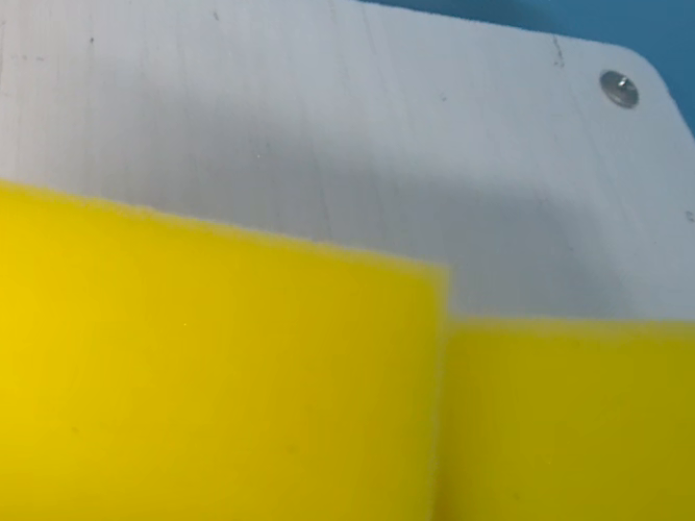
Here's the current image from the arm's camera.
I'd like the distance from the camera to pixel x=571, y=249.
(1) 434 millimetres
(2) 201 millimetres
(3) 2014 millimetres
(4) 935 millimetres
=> (2) 201 millimetres
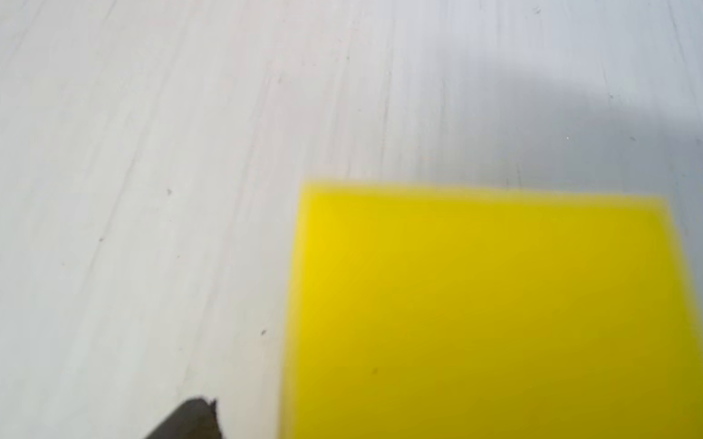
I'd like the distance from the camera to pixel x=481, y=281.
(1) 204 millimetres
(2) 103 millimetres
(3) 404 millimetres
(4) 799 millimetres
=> (2) 103 millimetres
